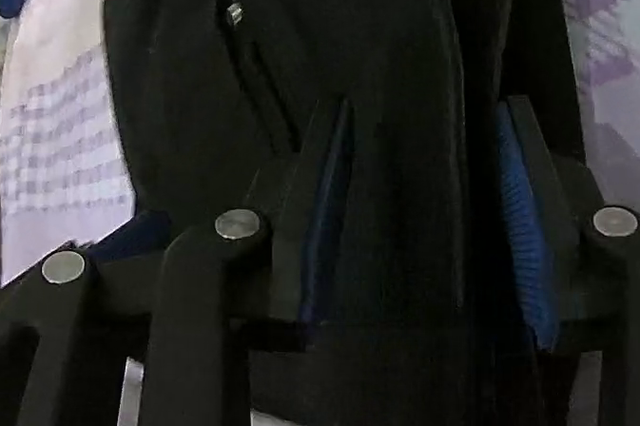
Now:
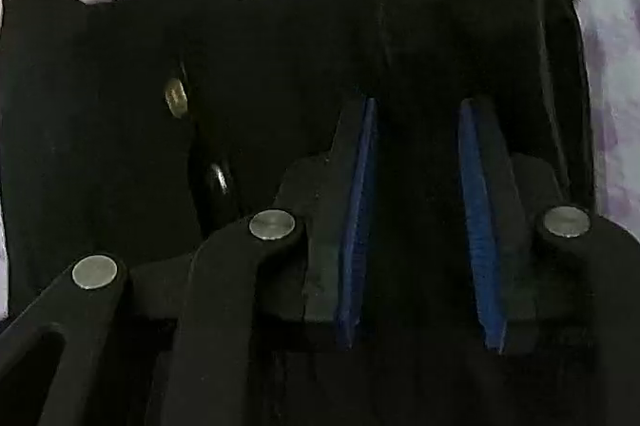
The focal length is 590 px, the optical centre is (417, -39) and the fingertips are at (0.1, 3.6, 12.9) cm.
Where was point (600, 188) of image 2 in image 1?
[600, 48]
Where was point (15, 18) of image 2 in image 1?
out of view
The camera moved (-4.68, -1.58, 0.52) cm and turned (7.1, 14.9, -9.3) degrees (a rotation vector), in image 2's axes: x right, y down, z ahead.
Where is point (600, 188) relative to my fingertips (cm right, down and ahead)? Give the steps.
Match in image 1: (600, 48)
Lens distortion: significant, but it mostly cancels in the depth
With the camera's turn undone = (600, 48) rotated by (-7.1, -14.9, 9.3) degrees = (422, 135)
Parallax in x = 422 - 600 = -178 px
Pixels from centre = 422 - 417 = 5 px
Depth = (focal length * move right - pixels from centre * move ahead) / parallax = (590 * (-4.68) - 5 * 0.52) / (-178) = (-2761.2 - 2.6) / (-178) = -2763.8 / (-178) = 15.5 cm
Right of the camera: about 5.3 cm
Down from the camera: about 6.5 cm
Offset = (right, down, depth) - fingertips = (5.3, 6.5, 15.5) - (0.1, 3.6, 12.9) = (5.2, 2.9, 2.6) cm
Between the fingers? no
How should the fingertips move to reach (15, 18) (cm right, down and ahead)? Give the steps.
Match in image 1: out of view, so can't triangulate
Estimated depth: about 22.4 cm
Right of the camera: about -18.5 cm
Down from the camera: about 2.6 cm
Offset = (right, down, depth) - fingertips = (-18.5, 2.6, 22.4) - (0.1, 3.6, 12.9) = (-18.6, -1.0, 9.5) cm
Between the fingers? no
